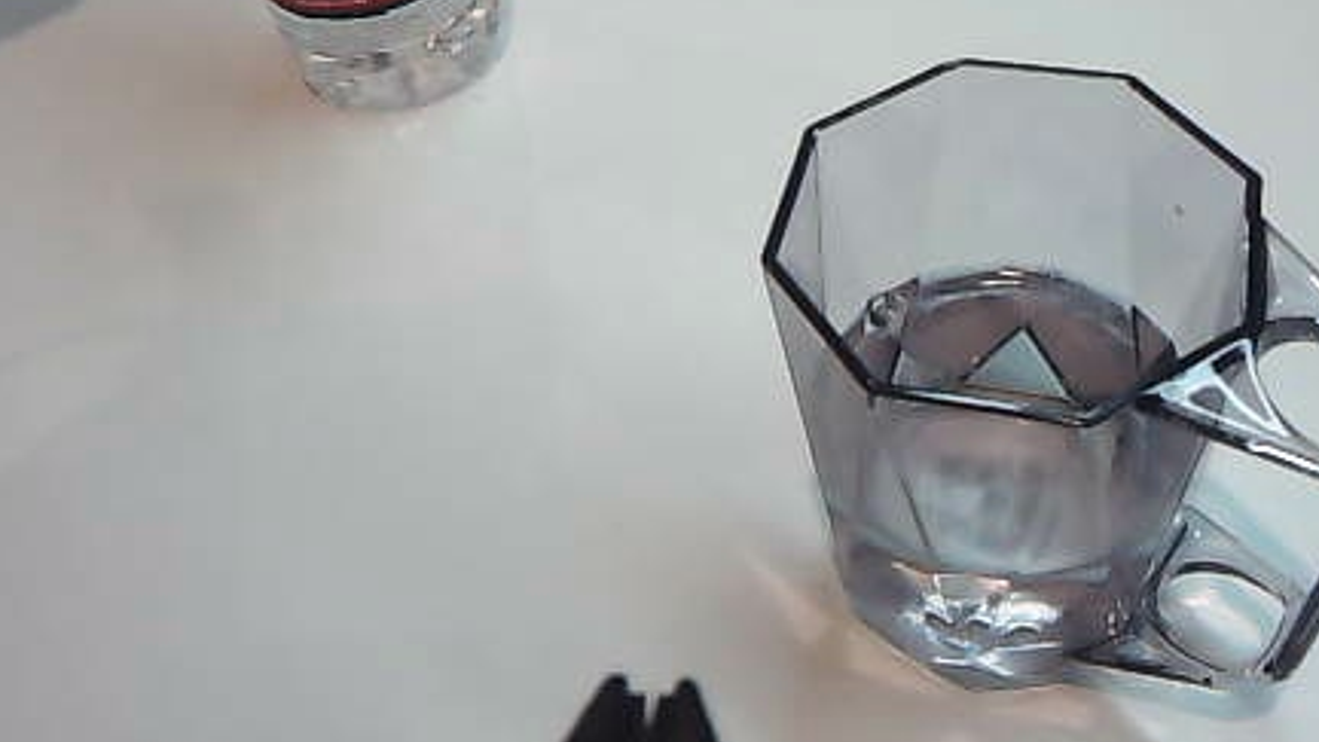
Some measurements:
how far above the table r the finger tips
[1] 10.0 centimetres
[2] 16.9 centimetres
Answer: 2
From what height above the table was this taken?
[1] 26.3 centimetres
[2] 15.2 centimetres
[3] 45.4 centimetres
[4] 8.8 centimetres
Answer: 1
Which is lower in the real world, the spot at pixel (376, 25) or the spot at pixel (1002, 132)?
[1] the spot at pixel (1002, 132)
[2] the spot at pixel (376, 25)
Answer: 2
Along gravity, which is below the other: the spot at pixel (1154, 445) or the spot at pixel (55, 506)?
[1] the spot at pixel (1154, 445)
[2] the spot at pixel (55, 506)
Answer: 2
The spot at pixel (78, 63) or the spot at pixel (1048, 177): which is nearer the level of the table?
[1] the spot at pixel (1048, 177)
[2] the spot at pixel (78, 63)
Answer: 2
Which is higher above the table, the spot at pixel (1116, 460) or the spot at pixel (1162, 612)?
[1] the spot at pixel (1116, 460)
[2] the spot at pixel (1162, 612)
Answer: 1
